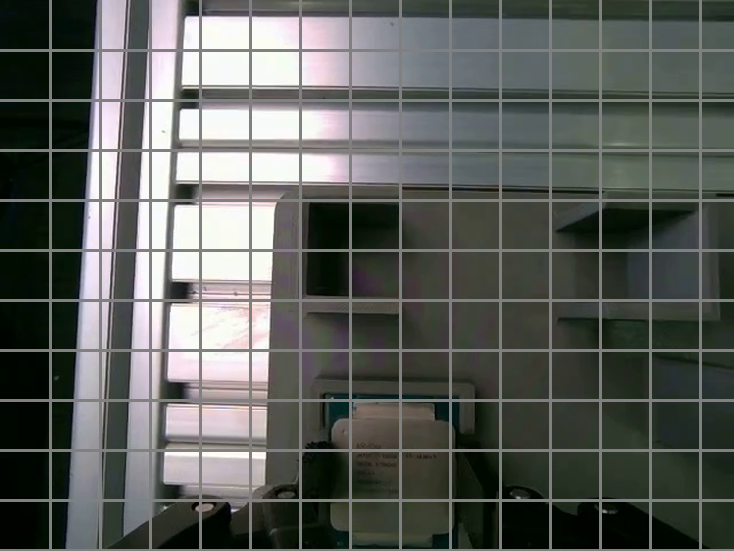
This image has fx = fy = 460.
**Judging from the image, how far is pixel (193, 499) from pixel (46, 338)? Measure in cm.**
114.5cm

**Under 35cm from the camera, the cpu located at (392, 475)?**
yep

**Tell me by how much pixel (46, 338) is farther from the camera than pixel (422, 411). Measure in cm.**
86.6cm

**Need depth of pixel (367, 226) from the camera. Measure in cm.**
17.1cm

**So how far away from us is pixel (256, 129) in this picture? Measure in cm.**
18.6cm

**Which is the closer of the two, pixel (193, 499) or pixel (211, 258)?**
pixel (193, 499)

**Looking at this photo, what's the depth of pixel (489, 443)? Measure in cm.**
16.9cm

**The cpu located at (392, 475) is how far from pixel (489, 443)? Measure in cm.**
4.1cm

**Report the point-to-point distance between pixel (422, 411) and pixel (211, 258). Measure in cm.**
10.1cm

